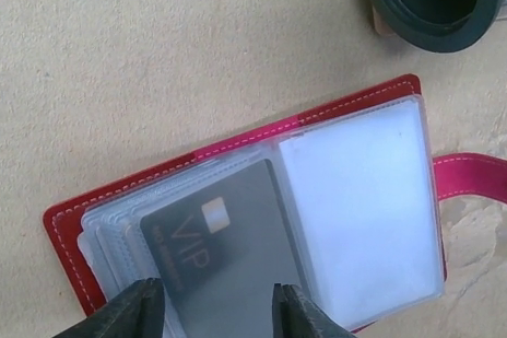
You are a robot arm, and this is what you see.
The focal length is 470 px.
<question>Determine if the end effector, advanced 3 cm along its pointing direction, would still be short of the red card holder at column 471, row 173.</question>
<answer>yes</answer>
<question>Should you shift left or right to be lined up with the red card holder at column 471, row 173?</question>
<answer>right</answer>
